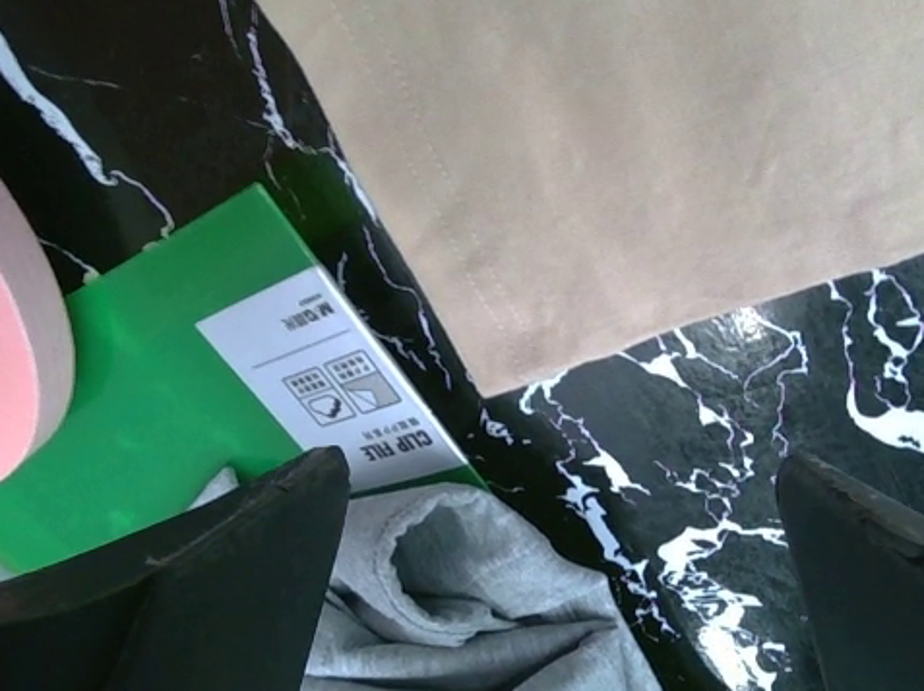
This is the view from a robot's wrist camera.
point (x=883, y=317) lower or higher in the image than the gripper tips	Higher.
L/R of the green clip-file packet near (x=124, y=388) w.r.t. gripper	Left.
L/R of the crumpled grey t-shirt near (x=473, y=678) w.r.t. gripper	Left.
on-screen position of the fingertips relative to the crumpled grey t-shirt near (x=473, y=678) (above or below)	Above.
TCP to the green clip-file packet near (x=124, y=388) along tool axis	7.1 centimeters.
